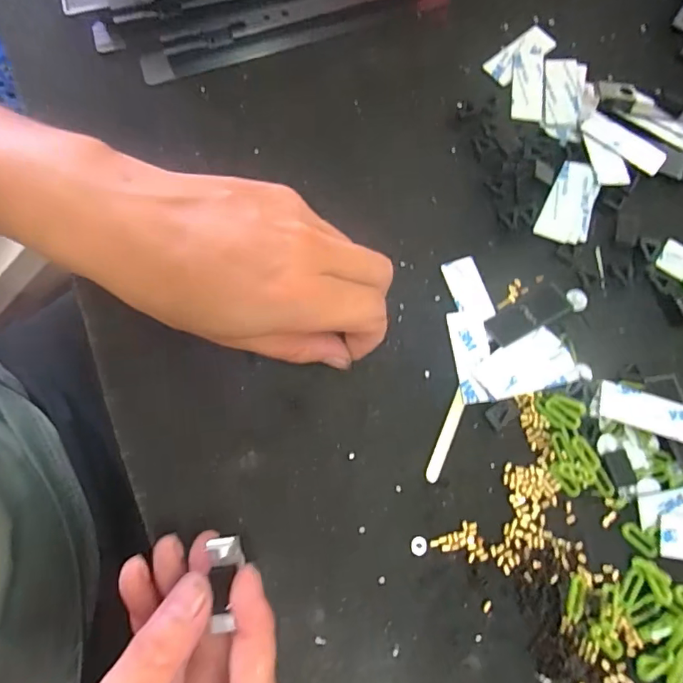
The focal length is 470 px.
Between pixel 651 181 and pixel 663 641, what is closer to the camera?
pixel 663 641

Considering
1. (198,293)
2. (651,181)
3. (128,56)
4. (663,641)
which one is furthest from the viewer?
(128,56)

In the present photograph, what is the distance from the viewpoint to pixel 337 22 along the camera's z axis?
315mm

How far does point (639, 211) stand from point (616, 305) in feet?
0.20

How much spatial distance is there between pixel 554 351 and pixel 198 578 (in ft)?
0.70

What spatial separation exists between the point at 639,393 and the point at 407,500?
138 millimetres

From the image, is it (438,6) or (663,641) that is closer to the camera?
(663,641)

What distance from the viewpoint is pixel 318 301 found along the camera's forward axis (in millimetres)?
204

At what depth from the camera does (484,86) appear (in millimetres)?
312

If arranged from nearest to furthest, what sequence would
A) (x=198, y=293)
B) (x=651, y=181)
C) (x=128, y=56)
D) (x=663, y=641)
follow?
(x=198, y=293), (x=663, y=641), (x=651, y=181), (x=128, y=56)

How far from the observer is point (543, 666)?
0.23 metres

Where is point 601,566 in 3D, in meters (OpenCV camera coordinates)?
(0.131, 0.113, 0.238)

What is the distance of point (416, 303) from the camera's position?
276 millimetres

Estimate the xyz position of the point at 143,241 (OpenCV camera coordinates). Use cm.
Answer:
(-8.0, -4.0, 19.2)

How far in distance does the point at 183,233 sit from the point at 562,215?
21.7 centimetres

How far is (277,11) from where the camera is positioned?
1.009ft

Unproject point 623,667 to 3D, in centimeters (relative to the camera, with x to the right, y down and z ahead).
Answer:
(13.5, 15.6, 22.7)

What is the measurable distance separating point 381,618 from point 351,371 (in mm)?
124

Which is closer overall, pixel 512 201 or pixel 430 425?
pixel 430 425

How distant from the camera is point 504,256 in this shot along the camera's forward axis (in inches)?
11.06

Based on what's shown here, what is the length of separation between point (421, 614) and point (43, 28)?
1.393ft

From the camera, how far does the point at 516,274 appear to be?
0.28 meters

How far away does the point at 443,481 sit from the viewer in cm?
25.0
